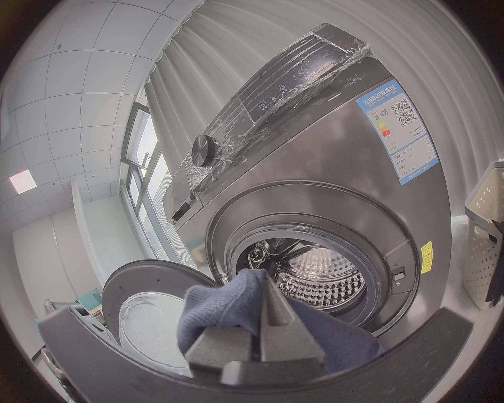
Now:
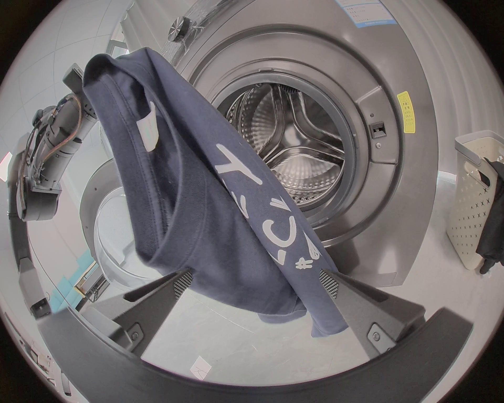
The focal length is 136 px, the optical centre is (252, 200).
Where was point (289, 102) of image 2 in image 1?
hidden
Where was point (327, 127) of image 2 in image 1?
hidden
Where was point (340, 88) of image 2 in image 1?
[370, 246]
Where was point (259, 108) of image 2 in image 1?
hidden
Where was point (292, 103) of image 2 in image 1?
hidden
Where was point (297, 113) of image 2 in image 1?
hidden
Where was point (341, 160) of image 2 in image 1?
hidden
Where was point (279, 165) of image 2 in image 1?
[298, 257]
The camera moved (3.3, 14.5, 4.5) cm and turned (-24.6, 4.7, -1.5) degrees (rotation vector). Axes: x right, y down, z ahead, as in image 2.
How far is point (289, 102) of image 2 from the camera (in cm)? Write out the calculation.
Same point in image 1: hidden, so can't triangulate
Depth by eye ≈ 38.7 cm
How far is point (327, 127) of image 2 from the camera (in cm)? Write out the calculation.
Same point in image 1: hidden, so can't triangulate
Depth by eye ≈ 38.0 cm
